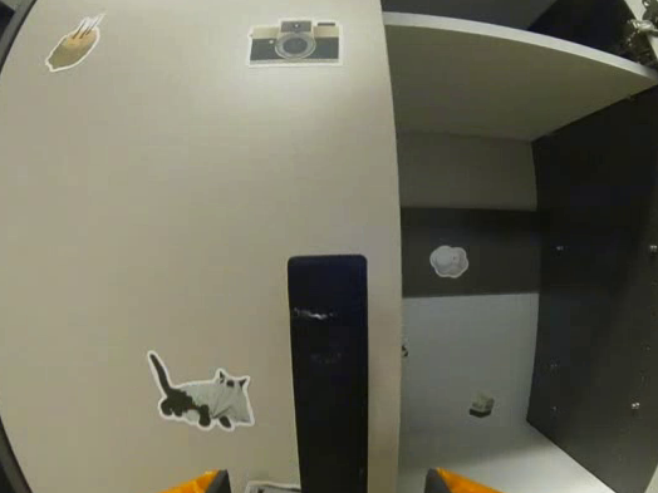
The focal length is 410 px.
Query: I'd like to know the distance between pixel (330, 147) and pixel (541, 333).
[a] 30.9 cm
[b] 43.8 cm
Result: [b]
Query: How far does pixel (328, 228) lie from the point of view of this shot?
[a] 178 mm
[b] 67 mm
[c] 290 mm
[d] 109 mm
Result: [a]
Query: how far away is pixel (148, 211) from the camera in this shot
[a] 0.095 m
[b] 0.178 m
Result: [b]
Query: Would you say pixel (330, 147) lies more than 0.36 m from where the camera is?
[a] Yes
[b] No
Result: [b]
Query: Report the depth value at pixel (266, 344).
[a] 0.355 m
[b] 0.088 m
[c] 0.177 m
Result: [c]
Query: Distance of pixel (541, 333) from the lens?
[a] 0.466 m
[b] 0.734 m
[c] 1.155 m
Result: [a]
